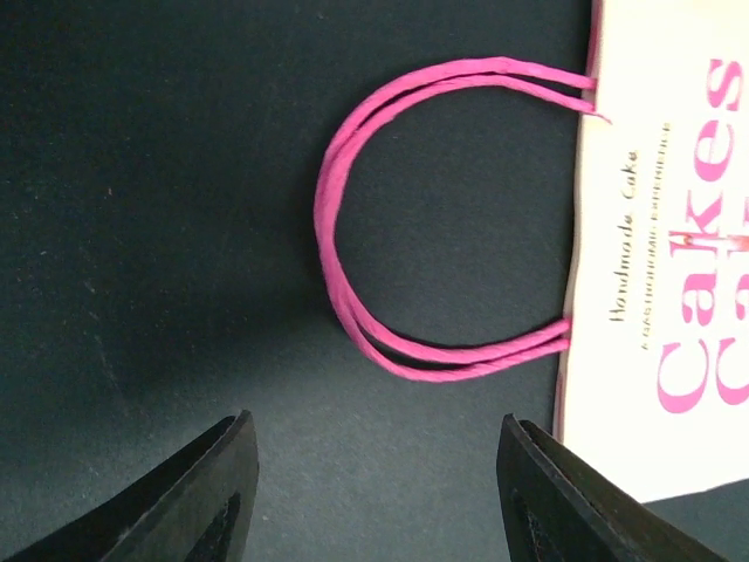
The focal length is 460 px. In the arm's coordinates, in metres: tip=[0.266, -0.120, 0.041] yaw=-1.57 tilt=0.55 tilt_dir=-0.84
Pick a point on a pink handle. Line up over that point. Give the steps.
Pink handle: at (464, 363)
Spot straight below the gripper: (324, 390)
Gap right in the picture ≈ 0.046 m
Gap up in the picture ≈ 0.003 m
Picture right, in the arm's axes = (cos(yaw), sin(yaw)) = (cos(-1.57), sin(-1.57)) = (0.001, -1.000)
Picture up, in the arm's axes = (-sin(yaw), cos(yaw)) = (1.000, 0.001)
Move = gap right · picture right + gap up · picture up = 0.046 · (0.001, -1.000) + 0.003 · (1.000, 0.001) = (0.003, -0.046) m
Goal = tip + move = (0.266, -0.120) + (0.003, -0.046) = (0.269, -0.166) m
Length of the move = √(0.003² + (-0.046)²) = 0.046 m
Lined up before moving (within 0.02 m)? 0.046 ≥ 0.02, so no
